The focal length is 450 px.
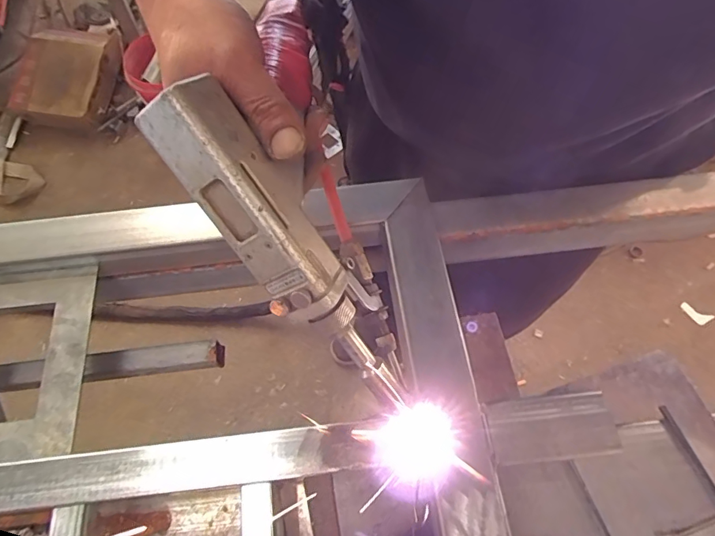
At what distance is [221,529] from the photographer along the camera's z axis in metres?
0.34

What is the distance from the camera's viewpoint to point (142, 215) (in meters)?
0.37

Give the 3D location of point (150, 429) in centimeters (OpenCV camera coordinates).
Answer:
(-53.4, 41.7, 114.4)

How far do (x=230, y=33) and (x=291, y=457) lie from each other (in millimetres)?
250

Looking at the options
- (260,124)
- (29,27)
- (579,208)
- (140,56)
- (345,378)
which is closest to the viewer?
(260,124)

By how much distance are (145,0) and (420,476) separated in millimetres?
322

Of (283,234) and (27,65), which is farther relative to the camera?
(27,65)

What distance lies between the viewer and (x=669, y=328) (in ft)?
4.37

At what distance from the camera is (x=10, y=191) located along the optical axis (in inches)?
59.11

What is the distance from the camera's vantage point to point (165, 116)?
0.20 metres

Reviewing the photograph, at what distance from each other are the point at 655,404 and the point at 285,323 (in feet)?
3.41

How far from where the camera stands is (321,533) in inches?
13.12

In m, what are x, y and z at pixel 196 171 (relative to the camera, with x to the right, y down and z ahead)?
(-0.077, -0.046, 0.214)

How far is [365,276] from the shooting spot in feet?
0.98

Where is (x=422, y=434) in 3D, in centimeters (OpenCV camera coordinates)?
(4.1, 10.6, 29.1)

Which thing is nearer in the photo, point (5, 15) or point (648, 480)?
point (648, 480)

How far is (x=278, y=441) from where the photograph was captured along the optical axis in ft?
0.96

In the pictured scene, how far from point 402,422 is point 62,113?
5.980ft

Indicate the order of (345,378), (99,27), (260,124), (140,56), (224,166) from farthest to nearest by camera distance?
1. (99,27)
2. (140,56)
3. (345,378)
4. (260,124)
5. (224,166)

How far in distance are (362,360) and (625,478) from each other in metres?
0.24

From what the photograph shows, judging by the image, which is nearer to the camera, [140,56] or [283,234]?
[283,234]

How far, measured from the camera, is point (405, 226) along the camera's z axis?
1.206 feet

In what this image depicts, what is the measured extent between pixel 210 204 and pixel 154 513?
0.26 metres
